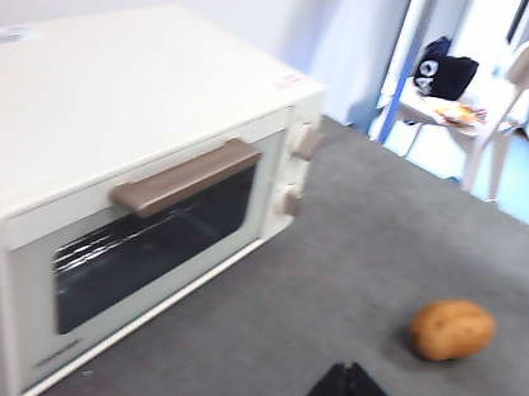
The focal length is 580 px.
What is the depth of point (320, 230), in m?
0.743
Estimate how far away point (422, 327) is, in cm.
59.7
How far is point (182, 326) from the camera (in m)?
0.558
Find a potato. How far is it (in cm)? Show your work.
Location: (451, 328)
Opposite edges: (449, 300), (458, 357)
Size in pixels = √((458 − 449)² + (357 − 300)²) = 58 px
Real size ≈ 6.0 cm
Depth = focal length × real size / size in pixels = 580 × 6.0 / 58 = 60.0 cm
